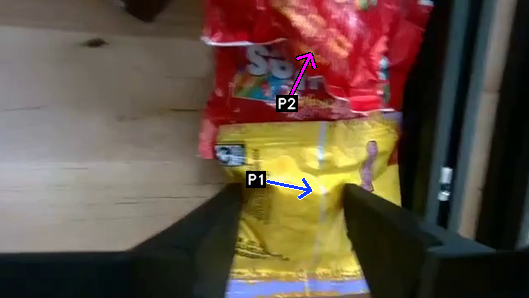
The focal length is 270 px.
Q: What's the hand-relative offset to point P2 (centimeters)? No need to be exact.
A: right 0 cm, then up 5 cm, then back 1 cm
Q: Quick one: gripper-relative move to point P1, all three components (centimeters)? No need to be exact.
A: right 0 cm, then up 1 cm, then back 1 cm
